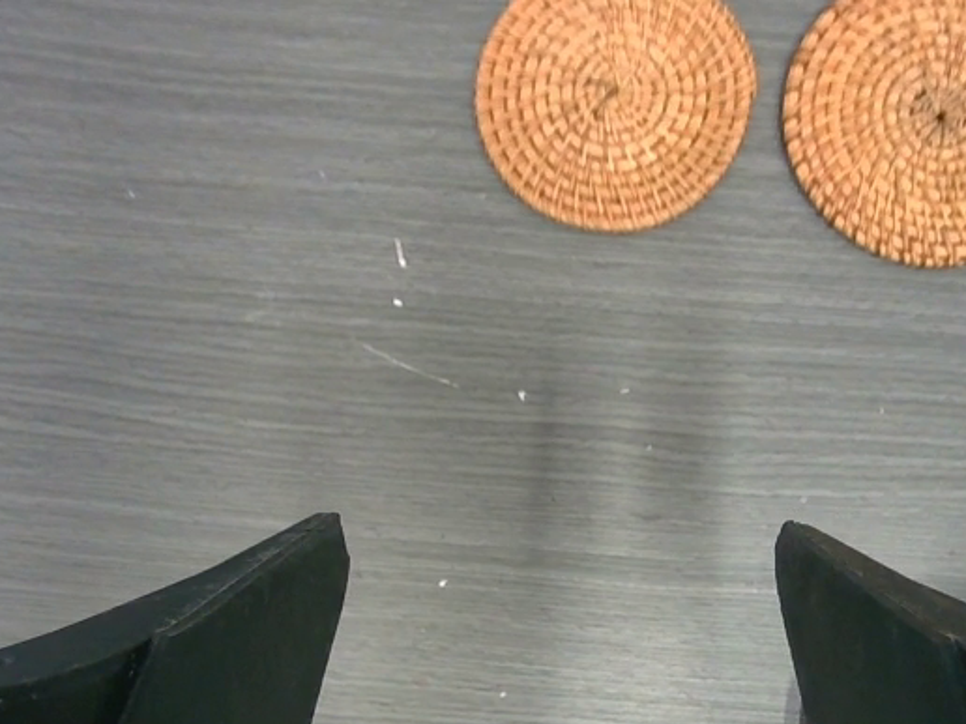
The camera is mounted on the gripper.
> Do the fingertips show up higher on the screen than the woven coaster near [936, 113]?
no
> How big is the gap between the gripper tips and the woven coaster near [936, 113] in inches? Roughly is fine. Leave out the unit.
9
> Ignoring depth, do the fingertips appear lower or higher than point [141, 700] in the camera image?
higher
